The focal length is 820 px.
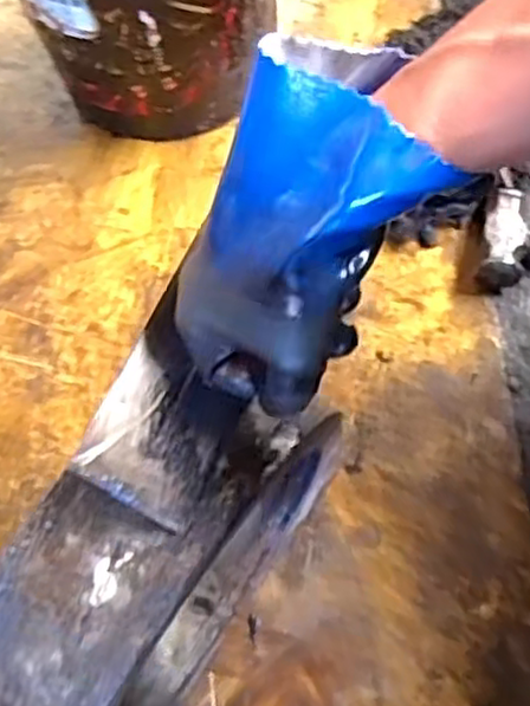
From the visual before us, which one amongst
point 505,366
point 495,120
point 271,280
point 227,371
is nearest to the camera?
point 495,120

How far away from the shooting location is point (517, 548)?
0.742m

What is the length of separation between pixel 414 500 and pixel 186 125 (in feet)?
1.510

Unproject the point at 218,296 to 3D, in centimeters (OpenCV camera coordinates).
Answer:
(-2.2, -2.9, 39.3)

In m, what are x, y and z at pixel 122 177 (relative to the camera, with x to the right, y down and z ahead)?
(-0.160, -0.197, 0.897)

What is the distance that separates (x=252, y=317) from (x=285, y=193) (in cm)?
6.7

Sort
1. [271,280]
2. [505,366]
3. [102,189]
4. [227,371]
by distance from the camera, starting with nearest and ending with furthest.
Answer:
[271,280] → [227,371] → [505,366] → [102,189]

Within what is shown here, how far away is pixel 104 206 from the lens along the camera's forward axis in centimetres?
88.9

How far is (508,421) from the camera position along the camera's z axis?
778 millimetres

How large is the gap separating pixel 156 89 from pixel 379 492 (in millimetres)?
448

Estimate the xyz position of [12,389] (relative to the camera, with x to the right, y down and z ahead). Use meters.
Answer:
(-0.247, 0.032, 0.821)

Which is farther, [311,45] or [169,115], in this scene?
[169,115]

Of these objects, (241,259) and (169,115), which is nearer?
(241,259)

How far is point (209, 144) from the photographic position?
2.945 ft

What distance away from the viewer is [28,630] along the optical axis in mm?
460

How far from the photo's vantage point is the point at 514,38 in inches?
11.77

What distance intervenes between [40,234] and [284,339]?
56.4 cm

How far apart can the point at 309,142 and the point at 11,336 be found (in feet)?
1.914

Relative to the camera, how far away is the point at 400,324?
2.669ft

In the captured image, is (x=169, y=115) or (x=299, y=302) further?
(x=169, y=115)

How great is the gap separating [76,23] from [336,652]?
23.40 inches

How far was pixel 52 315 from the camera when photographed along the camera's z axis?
2.770 ft

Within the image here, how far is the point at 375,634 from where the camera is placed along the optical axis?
2.388ft
